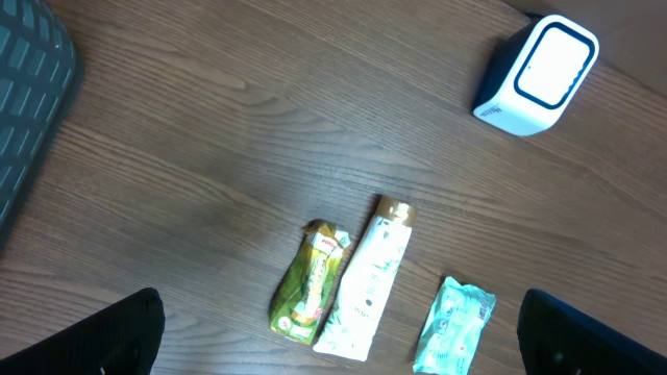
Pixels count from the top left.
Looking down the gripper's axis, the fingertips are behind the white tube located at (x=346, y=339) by 219 mm.
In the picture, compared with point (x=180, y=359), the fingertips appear higher.
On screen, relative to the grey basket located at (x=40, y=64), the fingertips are lower.
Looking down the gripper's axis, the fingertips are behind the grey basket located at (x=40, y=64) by 242 mm.
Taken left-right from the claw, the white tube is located 14 mm to the right.
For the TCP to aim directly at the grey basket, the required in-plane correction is 260 mm to the left and 41 mm up.
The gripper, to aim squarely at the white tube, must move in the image down.
